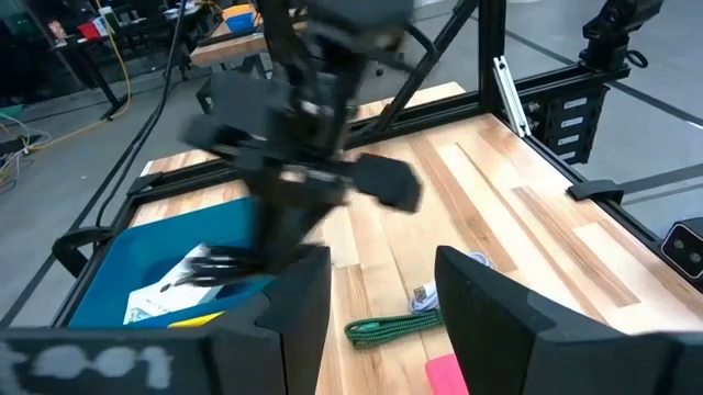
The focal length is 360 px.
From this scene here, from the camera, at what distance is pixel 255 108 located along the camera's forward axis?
0.218 metres

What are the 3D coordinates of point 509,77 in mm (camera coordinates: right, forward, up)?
(285, 649, 227)

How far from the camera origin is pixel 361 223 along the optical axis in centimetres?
53.4

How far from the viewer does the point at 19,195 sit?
2944 mm

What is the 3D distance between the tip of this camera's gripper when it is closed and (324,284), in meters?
0.025

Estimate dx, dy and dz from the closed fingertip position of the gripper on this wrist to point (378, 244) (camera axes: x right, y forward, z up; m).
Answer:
(0.024, 0.384, -0.041)

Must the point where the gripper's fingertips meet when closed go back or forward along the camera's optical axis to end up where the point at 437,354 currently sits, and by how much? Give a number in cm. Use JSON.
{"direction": "forward", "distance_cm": 24.5}

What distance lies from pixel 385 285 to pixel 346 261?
0.069m

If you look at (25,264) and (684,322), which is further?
(25,264)

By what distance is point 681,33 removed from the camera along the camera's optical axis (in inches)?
113.80

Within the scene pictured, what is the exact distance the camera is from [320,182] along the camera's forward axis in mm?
248

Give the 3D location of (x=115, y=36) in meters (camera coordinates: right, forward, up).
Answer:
(-2.558, 3.781, 1.766)

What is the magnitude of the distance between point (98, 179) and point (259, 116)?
3.387 metres

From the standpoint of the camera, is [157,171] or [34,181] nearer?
[157,171]

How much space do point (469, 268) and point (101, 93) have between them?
5950 millimetres

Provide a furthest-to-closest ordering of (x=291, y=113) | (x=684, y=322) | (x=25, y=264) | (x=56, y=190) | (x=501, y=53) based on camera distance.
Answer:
(x=56, y=190)
(x=25, y=264)
(x=501, y=53)
(x=684, y=322)
(x=291, y=113)

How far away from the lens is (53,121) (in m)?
4.338

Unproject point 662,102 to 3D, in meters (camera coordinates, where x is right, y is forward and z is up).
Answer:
(1.896, 2.158, 0.604)

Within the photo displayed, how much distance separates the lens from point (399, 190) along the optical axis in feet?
0.747

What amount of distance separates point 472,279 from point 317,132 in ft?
0.553

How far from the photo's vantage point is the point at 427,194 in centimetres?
55.5

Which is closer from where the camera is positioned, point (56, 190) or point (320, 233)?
point (320, 233)

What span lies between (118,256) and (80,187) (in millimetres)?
3009

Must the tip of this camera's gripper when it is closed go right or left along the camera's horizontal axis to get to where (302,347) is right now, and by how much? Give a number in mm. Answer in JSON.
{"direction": "left", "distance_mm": 20}

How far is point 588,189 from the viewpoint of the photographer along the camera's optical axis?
480mm

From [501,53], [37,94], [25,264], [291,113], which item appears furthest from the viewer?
[37,94]

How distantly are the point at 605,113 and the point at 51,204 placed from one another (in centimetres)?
399.5
